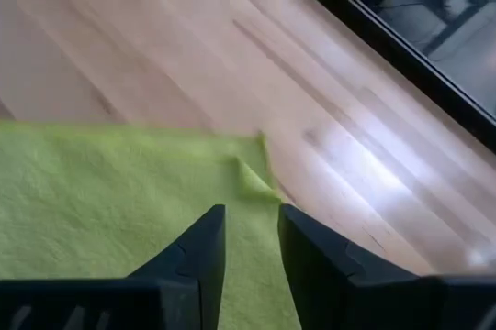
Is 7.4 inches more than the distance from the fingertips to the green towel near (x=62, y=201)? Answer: Yes.
